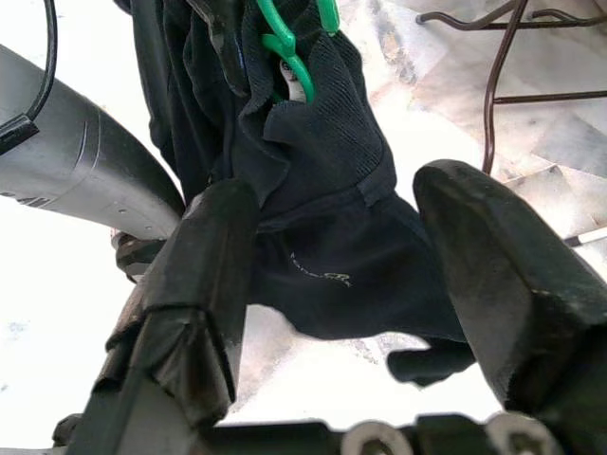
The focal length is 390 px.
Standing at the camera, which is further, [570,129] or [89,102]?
[570,129]

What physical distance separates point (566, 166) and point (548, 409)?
1.128m

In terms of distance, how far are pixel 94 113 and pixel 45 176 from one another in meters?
0.061

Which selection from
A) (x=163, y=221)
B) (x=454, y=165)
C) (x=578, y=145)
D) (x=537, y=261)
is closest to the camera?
(x=537, y=261)

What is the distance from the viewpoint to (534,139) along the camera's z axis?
100.3 cm

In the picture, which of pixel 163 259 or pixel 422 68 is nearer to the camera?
pixel 163 259

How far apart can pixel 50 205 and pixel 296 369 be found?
0.585 m

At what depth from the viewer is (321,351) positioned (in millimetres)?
778

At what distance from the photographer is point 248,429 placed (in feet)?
0.199

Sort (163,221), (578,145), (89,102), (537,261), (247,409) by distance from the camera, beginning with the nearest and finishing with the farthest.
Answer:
(537,261)
(89,102)
(163,221)
(247,409)
(578,145)

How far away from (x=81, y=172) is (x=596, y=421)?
1.047 ft

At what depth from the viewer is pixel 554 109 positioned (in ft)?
3.437

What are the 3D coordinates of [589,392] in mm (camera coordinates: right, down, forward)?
(48, 28, 63)

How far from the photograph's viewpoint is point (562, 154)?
0.990 meters

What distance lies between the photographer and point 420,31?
112.8 cm

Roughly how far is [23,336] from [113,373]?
0.828 m

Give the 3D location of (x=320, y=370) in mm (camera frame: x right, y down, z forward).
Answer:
(37, 296, 764)

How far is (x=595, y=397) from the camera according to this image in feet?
0.206

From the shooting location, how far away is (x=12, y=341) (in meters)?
0.704

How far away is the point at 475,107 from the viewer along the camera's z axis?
40.63 inches

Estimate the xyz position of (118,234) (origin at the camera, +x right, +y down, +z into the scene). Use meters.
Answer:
(-0.214, 0.013, 0.444)

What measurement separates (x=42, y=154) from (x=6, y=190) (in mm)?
43

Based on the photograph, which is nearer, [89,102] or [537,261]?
[537,261]
